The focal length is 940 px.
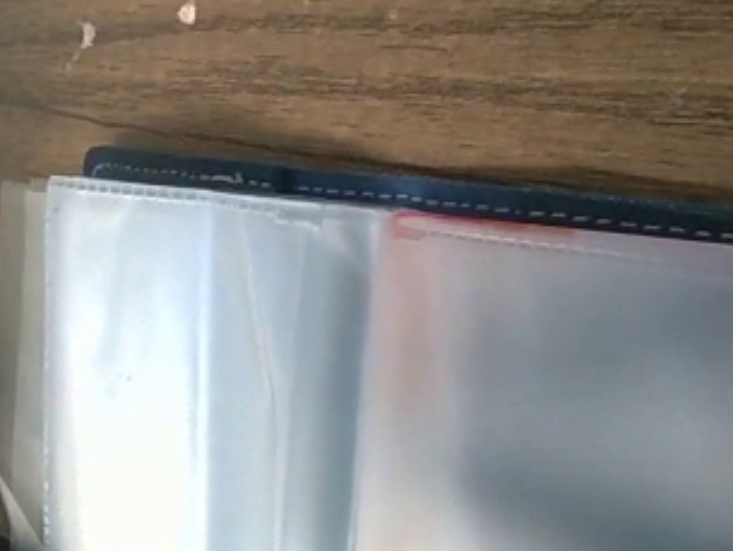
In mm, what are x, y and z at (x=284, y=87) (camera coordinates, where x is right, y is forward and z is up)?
(-13, 153, 30)

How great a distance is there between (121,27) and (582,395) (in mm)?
122

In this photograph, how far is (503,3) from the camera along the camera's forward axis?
0.124 m

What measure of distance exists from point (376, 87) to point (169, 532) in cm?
7.9

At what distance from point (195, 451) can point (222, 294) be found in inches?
1.04

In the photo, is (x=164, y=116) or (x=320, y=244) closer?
(x=320, y=244)

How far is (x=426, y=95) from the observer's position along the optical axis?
0.133 m

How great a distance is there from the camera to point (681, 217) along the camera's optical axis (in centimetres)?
10.5

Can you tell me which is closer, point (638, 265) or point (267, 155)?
point (638, 265)

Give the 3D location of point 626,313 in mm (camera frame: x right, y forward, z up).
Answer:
(29, 103, -4)

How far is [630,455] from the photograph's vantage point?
10.4 cm

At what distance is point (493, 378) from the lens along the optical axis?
0.114 metres

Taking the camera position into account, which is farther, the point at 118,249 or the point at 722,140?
the point at 118,249

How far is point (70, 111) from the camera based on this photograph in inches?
7.78

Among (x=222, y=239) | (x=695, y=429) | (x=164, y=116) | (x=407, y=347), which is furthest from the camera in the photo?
(x=164, y=116)

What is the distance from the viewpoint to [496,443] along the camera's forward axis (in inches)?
4.50

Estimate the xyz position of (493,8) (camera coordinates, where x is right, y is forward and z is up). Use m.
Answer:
(0.017, 0.125, 0.035)

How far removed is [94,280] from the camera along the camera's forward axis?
0.528ft

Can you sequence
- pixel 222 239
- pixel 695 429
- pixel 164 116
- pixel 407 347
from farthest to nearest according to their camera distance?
pixel 164 116 > pixel 222 239 > pixel 407 347 > pixel 695 429

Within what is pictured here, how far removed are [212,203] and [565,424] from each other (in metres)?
0.066

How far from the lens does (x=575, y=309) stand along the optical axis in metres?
0.107
